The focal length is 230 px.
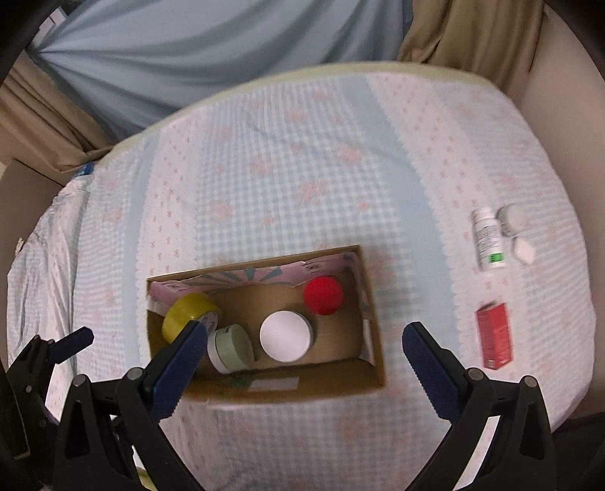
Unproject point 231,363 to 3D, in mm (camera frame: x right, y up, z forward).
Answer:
(-93, -142, 271)

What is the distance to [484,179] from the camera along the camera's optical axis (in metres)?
0.333

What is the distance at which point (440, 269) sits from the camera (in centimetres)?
31.9

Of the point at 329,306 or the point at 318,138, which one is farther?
the point at 318,138

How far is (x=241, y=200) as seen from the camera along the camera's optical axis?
0.402 metres

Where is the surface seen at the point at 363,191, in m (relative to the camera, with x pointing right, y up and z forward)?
(0.101, 0.106, 0.369)

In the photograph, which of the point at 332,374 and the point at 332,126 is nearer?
the point at 332,374

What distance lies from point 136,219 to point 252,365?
0.425m

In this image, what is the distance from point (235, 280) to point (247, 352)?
0.103 meters

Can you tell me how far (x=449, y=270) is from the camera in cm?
31.6

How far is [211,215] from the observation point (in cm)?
40.4

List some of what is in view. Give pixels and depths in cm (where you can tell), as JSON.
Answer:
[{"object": "red carton", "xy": [495, 336], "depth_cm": 23.8}, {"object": "white-lidded jar", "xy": [286, 336], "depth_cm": 28.0}, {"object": "open cardboard box", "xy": [321, 385], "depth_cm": 24.7}, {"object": "pale green jar", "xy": [233, 346], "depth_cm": 27.5}, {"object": "yellow tape roll", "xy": [185, 314], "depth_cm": 27.4}, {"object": "loose white cap", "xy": [524, 251]}]

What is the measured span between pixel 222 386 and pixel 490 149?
0.670 m

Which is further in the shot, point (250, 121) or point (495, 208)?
point (250, 121)

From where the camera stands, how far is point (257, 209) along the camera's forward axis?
391mm

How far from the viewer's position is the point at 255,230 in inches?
15.00

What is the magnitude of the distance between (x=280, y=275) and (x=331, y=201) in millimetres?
154

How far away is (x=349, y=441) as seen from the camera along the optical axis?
0.270m
